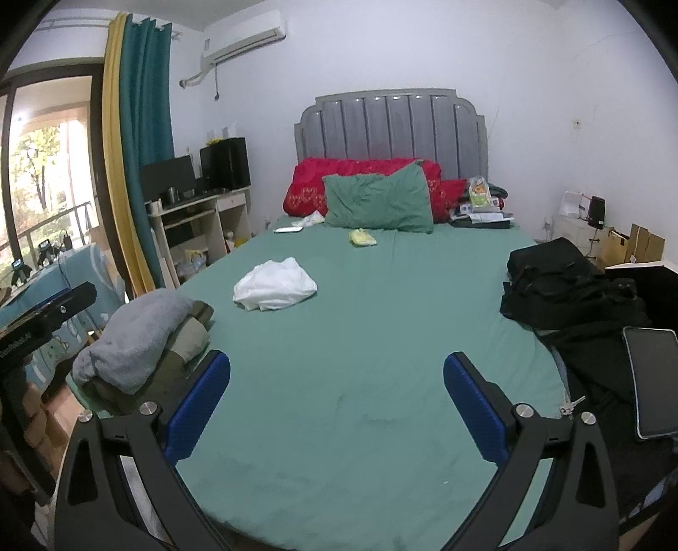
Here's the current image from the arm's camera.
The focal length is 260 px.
- What is the depth value of the surface at 181,271? Use cm. Leave out the unit.
= 161.6
- Given the green pillow at 379,204 and the green-sheeted bed at 382,340, return the one closer to the camera.
= green-sheeted bed
- So how far away from us is the grey garment at 135,330 in this picture? Use cm. Leave out the unit.
= 38.2
- How far are the grey garment at 135,330 and the surface at 190,226 from each other? Use cm. Leave out the unit.
= 185.0
- Distance of the crumpled white garment at 274,285 from the lens? Use cm. Leave out the unit.
= 69.1
- Could you estimate how far the surface at 537,288 is from the camera? Use cm. Leave out the unit.
= 49.4
